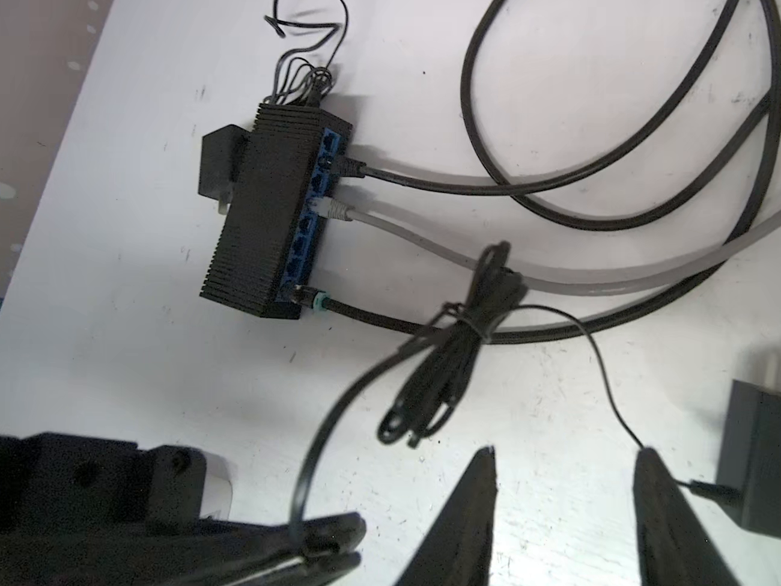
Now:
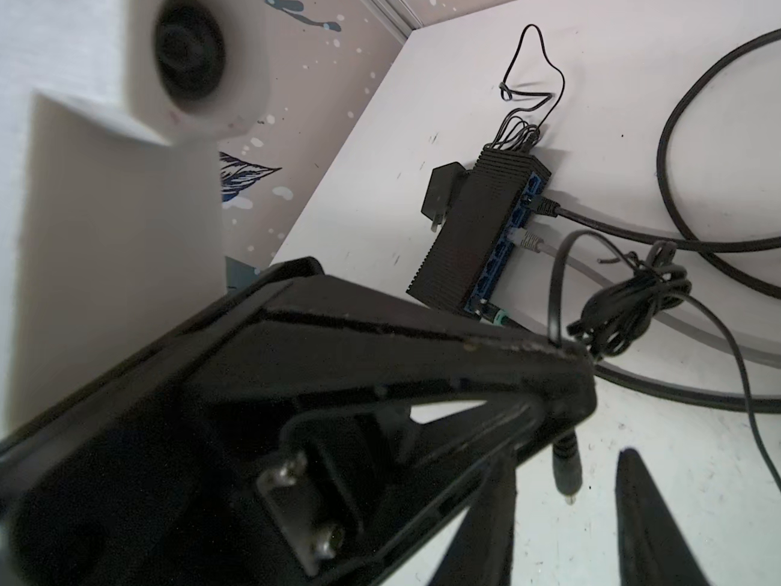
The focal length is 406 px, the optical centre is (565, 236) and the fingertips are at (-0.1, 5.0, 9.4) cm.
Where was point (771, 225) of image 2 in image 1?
[570, 158]
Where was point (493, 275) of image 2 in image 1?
[305, 255]
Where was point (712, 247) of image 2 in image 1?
[523, 189]
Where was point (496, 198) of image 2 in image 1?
[288, 165]
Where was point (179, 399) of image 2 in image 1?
out of view
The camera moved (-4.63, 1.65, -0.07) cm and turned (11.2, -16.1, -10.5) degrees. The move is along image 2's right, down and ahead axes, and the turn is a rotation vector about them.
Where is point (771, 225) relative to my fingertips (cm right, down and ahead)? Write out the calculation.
Match in image 1: (570, 158)
Lens distortion: small
Corrected for the turn = (570, 158) rotated by (-11.2, 16.1, 10.5) degrees = (694, 250)
Parallax in x = 694 - 771 = -77 px
Pixels from centre = 694 - 565 = 129 px
Depth = (focal length * move right - pixels from centre * move ahead) / parallax = (406 * (-4.63) - 129 * (-0.07)) / (-77) = (-1879.78 - (-9.03)) / (-77) = -1870.75 / (-77) = 24.3 cm
Right of the camera = (x - centre x) * depth / focal length = (771 - 565) * 24.3 / 406 = 12.3 cm
Down from the camera = (y - centre y) * depth / focal length = (225 - 236) * 24.3 / 406 = -0.7 cm
Offset = (right, down, depth) - fingertips = (12.3, -0.7, 24.3) - (-0.1, 5.0, 9.4) = (12.4, -5.7, 14.9) cm
If I closed now, would that point be between the fingertips? no
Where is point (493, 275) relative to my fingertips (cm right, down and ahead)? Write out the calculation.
Match in image 1: (305, 255)
Lens distortion: small
Corrected for the turn = (305, 255) rotated by (-11.2, 16.1, 10.5) degrees = (435, 295)
Parallax in x = 435 - 493 = -58 px
Pixels from centre = 435 - 565 = -130 px
Depth = (focal length * move right - pixels from centre * move ahead) / parallax = (406 * (-4.63) - (-130) * (-0.07)) / (-58) = (-1879.78 - 9.1) / (-58) = -1888.88 / (-58) = 32.6 cm
Right of the camera ~ -5.8 cm
Down from the camera ~ 2.9 cm
Offset = (right, down, depth) - fingertips = (-5.8, 2.9, 32.6) - (-0.1, 5.0, 9.4) = (-5.7, -2.1, 23.2) cm
If I closed now, would that point be between the fingertips? no
